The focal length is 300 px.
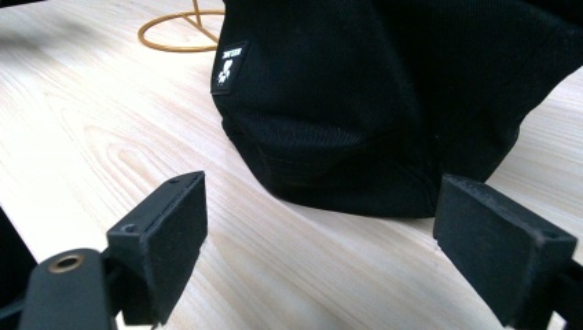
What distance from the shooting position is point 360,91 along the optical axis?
12.4 cm

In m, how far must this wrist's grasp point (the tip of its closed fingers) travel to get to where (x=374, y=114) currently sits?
0.041

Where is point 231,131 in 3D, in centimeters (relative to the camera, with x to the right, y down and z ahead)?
(-3.9, -2.2, 19.8)

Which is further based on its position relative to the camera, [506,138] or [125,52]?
[125,52]

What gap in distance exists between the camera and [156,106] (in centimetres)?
26.0

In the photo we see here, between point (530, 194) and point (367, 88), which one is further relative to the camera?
point (530, 194)

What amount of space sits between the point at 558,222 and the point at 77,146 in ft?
1.043

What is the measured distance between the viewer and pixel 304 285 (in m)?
0.142

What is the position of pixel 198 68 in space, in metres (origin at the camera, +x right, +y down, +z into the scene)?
(-0.098, -0.103, 0.316)

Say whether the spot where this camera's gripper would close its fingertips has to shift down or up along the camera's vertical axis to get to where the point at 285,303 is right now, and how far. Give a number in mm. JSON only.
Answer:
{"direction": "down", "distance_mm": 57}

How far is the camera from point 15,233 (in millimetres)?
169

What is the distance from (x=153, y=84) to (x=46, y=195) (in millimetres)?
145

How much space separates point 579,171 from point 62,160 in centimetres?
35.4

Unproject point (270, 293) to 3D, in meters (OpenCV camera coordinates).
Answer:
(-0.010, 0.060, 0.139)

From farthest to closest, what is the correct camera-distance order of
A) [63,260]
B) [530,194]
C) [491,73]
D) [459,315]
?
1. [530,194]
2. [459,315]
3. [491,73]
4. [63,260]

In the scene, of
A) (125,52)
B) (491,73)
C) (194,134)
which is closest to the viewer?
(491,73)

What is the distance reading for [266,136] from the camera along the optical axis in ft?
0.491

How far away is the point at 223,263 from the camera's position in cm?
15.1

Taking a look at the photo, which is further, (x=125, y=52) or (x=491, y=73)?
(x=125, y=52)

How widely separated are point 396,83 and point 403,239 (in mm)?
86

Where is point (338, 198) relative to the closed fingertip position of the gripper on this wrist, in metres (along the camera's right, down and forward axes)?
(0.018, 0.012, 0.055)

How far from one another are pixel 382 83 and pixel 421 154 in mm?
42

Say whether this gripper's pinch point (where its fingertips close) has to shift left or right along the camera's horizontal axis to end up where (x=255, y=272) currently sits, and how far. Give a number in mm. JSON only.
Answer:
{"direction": "left", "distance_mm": 26}

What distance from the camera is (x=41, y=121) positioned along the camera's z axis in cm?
24.5

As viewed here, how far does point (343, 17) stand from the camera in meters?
0.113

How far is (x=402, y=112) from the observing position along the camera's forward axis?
0.123 metres
